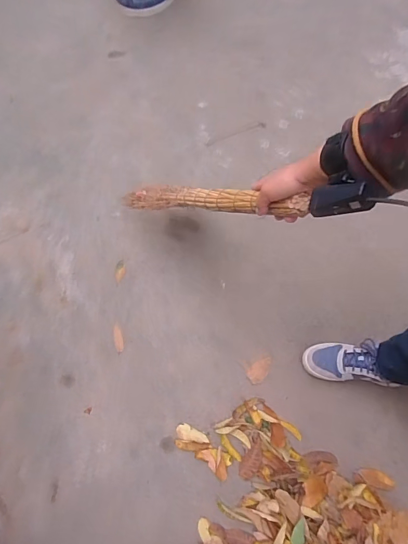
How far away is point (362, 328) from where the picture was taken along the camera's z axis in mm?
957

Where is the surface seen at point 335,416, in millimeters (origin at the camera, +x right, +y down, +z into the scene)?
(313, 357, 875)

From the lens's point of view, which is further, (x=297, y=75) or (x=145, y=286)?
(x=297, y=75)

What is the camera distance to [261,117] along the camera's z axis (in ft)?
4.16

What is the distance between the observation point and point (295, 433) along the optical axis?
2.774 ft

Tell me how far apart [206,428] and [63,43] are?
4.879ft

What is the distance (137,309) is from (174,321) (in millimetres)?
111

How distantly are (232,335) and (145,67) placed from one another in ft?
3.42

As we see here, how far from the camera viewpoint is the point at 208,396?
88.9 centimetres

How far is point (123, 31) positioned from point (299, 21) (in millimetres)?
649

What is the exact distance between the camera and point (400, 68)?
1.36 m

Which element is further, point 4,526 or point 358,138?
point 4,526

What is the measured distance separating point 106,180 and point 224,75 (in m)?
0.57

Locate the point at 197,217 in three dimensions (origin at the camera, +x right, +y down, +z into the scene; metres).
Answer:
(-0.024, -0.145, 1.083)

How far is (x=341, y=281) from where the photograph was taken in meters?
1.02

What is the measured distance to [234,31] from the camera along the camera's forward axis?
1.50m

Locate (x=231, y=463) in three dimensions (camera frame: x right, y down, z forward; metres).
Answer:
(0.065, 0.457, 0.817)

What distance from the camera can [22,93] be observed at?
1365 mm

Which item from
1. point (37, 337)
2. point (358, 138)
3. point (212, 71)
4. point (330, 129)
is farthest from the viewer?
point (212, 71)

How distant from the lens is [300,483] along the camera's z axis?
0.78 m

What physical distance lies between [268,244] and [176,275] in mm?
266

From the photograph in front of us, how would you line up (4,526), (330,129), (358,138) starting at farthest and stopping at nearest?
(330,129), (4,526), (358,138)
